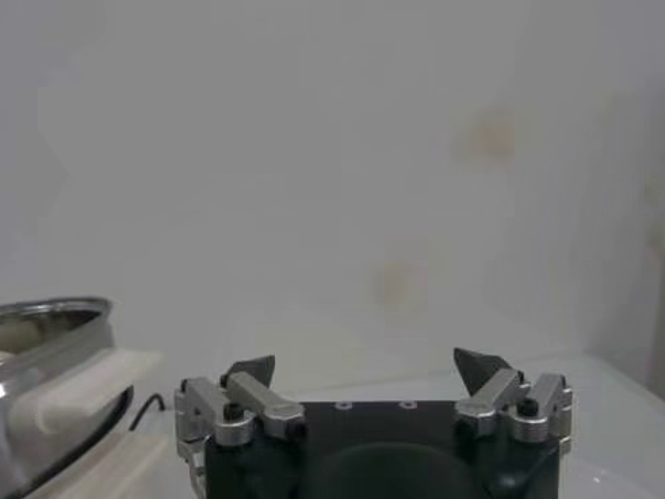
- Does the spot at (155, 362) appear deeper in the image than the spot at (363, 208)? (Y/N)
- N
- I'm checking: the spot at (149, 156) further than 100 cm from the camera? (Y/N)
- N
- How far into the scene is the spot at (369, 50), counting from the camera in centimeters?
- 57.4 cm
